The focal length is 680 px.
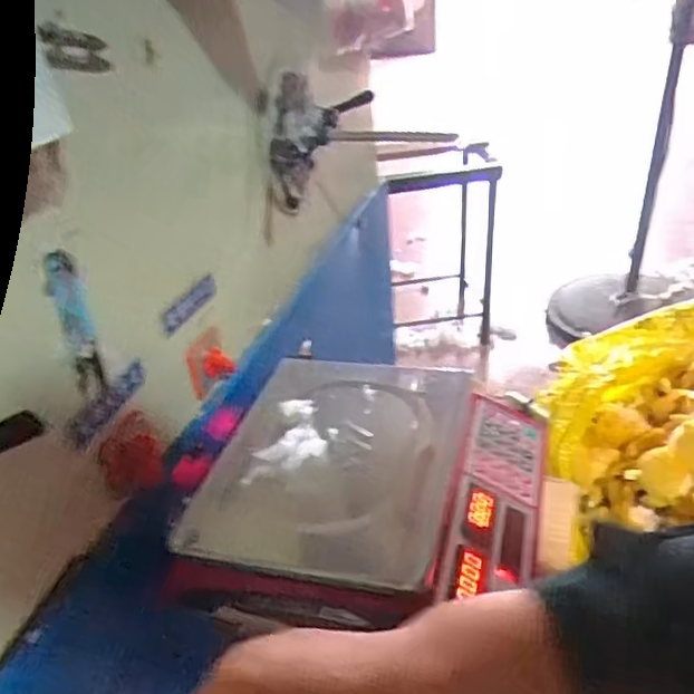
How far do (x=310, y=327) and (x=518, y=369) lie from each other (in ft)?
1.802

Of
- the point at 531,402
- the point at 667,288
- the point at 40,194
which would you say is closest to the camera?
the point at 40,194

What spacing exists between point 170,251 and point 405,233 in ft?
5.014

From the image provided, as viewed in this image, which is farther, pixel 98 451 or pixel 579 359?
pixel 579 359

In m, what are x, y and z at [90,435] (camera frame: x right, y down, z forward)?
(-0.210, 0.073, 0.555)

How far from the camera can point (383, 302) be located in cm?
163.4

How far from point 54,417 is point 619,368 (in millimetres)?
904

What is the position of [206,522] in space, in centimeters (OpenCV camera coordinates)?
(-16.1, 20.2, 77.7)

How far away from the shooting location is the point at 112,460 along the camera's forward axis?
586 millimetres

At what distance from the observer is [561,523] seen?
72.0 centimetres

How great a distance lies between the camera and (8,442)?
1.290ft

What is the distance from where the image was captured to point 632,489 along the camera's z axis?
1047 mm

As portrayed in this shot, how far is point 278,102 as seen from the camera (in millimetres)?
786

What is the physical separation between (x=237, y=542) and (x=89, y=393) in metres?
0.315

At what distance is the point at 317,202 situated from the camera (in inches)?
40.65

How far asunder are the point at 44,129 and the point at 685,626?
0.458m

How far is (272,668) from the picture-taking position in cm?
26.2

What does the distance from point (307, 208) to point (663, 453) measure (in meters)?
0.663

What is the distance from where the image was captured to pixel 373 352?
1.764 meters

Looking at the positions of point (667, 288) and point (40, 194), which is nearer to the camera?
point (40, 194)

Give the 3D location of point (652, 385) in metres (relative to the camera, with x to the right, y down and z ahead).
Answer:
(0.591, 0.074, 1.311)

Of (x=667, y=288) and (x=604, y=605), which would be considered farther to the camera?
(x=667, y=288)

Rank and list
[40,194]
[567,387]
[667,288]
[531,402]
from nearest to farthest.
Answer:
[40,194], [567,387], [531,402], [667,288]
